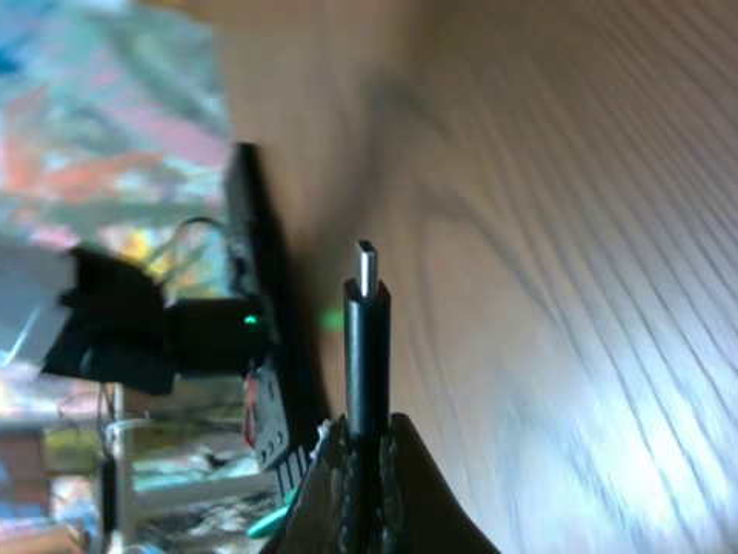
The actual distance between the spot at 585,163 and the spot at 411,76 is close to 0.128 m.
The vector from the spot at 76,253 to the spot at 478,250 has a length of 0.254 m.
Of the spot at 585,163 and the spot at 339,459, the camera is closer to the spot at 339,459.
